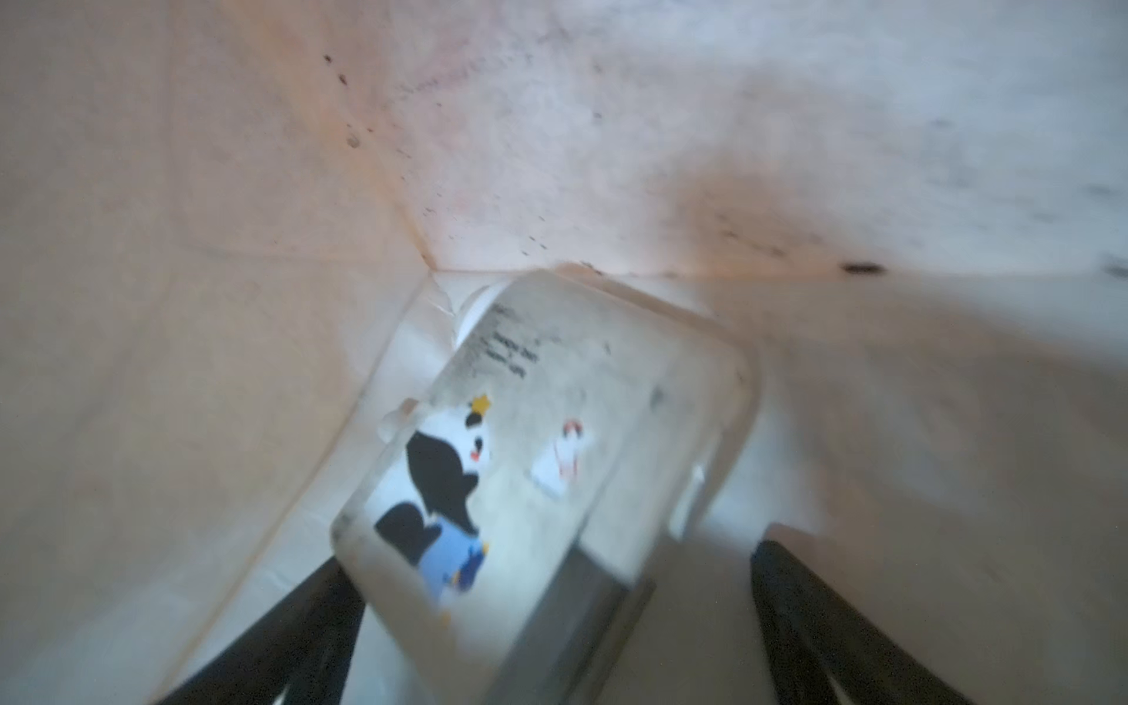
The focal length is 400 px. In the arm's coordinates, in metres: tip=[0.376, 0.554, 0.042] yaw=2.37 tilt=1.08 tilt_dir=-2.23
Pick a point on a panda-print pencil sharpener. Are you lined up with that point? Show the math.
Panda-print pencil sharpener: at (566, 442)
Spot straight below the gripper: (560, 572)
Offset right in the image ≈ 0.008 m
Offset up in the image ≈ 0.018 m
Image right, in the arm's axes = (cos(yaw), sin(yaw)) = (cos(2.37), sin(2.37)) = (-0.717, 0.697)
Image up, in the arm's axes = (-sin(yaw), cos(yaw)) = (-0.697, -0.717)
Move = offset right · image right + offset up · image up = 0.008 · (-0.717, 0.697) + 0.018 · (-0.697, -0.717) = (-0.018, -0.007) m
New position = tip + move = (0.376, 0.554) + (-0.018, -0.007) = (0.358, 0.547) m
Distance to move = √((-0.018)² + (-0.007)²) = 0.019 m
Lined up (within 0.02 m)? 0.019 < 0.02, so yes
